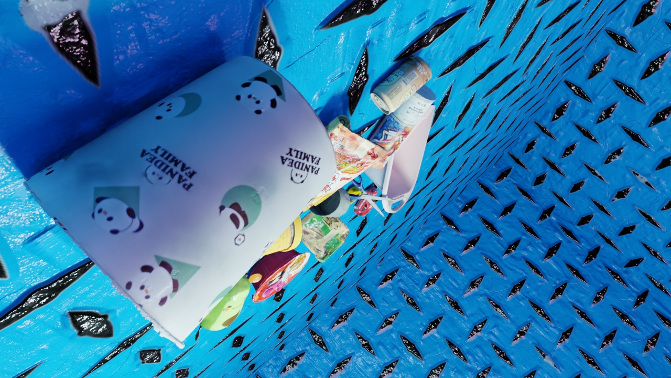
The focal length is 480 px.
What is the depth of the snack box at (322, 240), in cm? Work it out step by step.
Edges: (305, 215), (337, 249)
Actual span across the view ≈ 12.3 cm
Apparent span = √((337 - 305)² + (249 - 215)²) = 47 px
Depth = focal length · actual span / apparent span = 480 · 12.3 / 47 = 125.6 cm
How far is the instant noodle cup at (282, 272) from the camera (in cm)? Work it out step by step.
Edges: (254, 302), (307, 252)
Actual span across the view ≈ 19.5 cm
Apparent span = √((307 - 254)² + (302 - 252)²) = 73 px
Depth = focal length · actual span / apparent span = 480 · 19.5 / 73 = 128.2 cm
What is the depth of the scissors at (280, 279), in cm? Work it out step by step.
Edges: (261, 297), (294, 266)
Actual span across the view ≈ 11.9 cm
Apparent span = √((294 - 261)² + (297 - 266)²) = 45 px
Depth = focal length · actual span / apparent span = 480 · 11.9 / 45 = 126.9 cm
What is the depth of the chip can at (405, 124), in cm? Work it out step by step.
Edges: (427, 87), (379, 146)
Actual span across the view ≈ 17.3 cm
Apparent span = √((427 - 379)² + (146 - 87)²) = 76 px
Depth = focal length · actual span / apparent span = 480 · 17.3 / 76 = 109.3 cm
